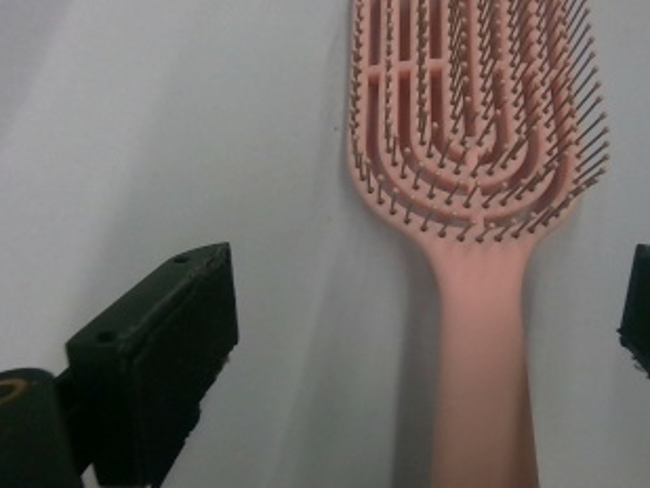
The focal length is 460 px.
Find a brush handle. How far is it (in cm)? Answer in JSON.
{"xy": [482, 440], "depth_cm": 9.6}
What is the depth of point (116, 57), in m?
0.152
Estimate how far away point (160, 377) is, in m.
0.065
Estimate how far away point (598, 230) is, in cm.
13.6
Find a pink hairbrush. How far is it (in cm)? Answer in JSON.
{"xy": [476, 133], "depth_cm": 12.8}
